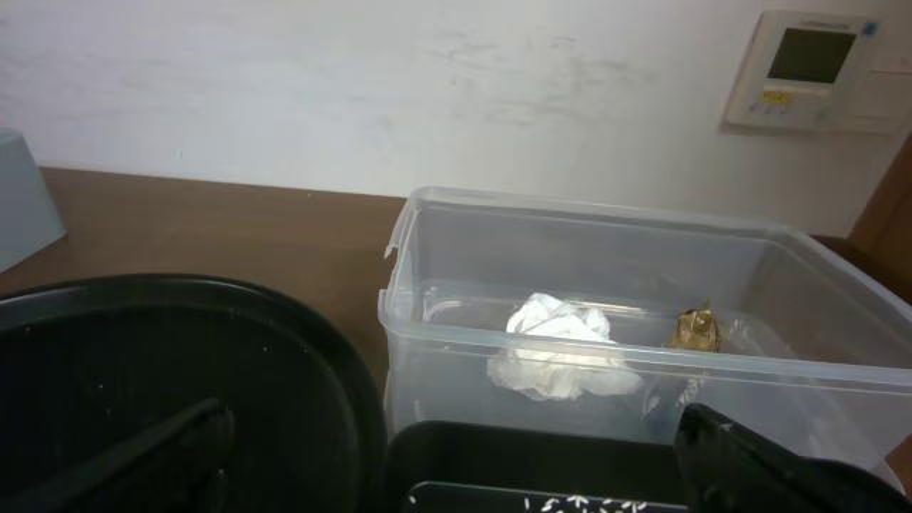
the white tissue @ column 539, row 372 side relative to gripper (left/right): Right.
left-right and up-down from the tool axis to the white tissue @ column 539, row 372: Right: 4 cm, then down: 8 cm.
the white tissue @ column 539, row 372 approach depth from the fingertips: 11 cm.
